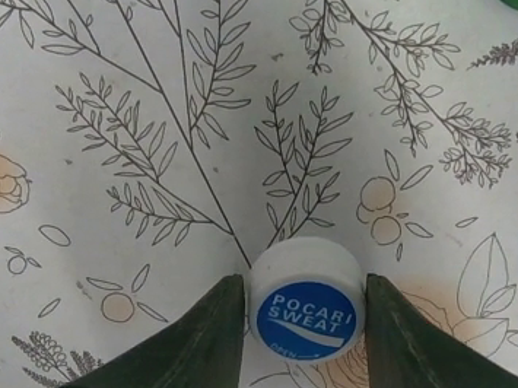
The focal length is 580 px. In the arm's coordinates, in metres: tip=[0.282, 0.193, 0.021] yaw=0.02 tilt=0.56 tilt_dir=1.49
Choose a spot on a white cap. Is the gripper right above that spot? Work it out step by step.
White cap: at (307, 280)
Where the gripper would land: (304, 287)
Offset right in the image ≈ 0.000 m
Offset up in the image ≈ 0.010 m
Image right, in the arm's axes = (cos(yaw), sin(yaw)) = (cos(0.02), sin(0.02)) = (1.000, 0.020)
Image up, in the arm's axes = (-sin(yaw), cos(yaw)) = (-0.020, 1.000)
Move = offset right × image right + offset up × image up = 0.000 × (1.000, 0.020) + 0.010 × (-0.020, 1.000) = (0.000, 0.010) m
Target = tip + move = (0.282, 0.193) + (0.000, 0.010) = (0.282, 0.203) m
Length of the move = √(0.000² + 0.010²) = 0.010 m
Lined up (within 0.02 m)? 0.010 < 0.02, so yes
